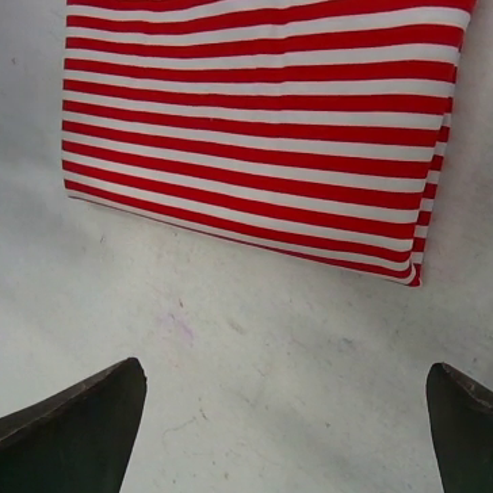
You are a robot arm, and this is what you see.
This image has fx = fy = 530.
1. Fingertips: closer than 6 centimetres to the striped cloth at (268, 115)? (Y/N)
N.
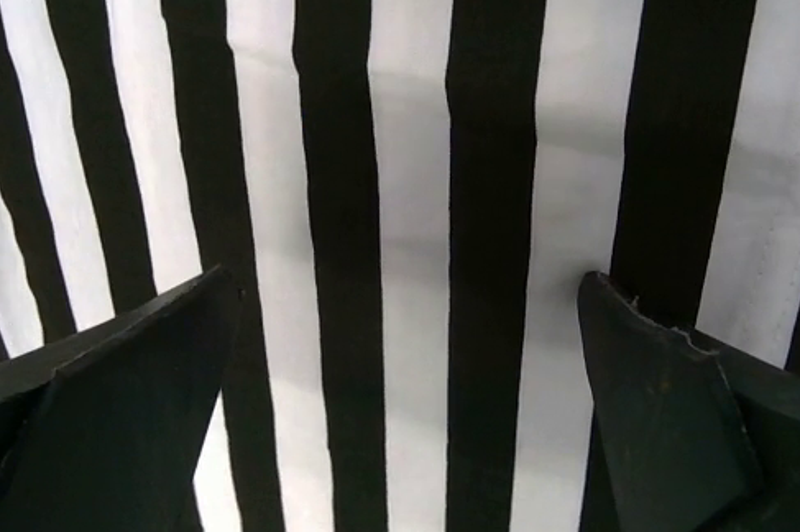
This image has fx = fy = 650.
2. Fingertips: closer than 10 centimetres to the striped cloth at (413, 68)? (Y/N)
Y.
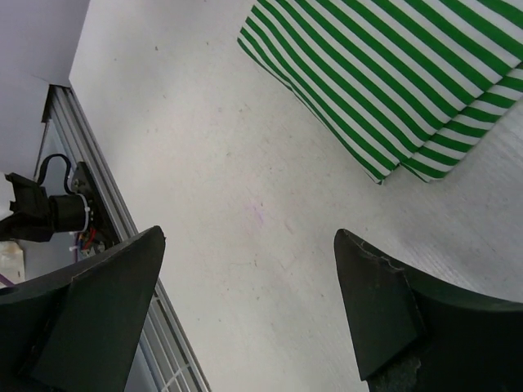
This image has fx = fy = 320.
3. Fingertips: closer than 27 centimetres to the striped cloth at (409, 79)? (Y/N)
Y.
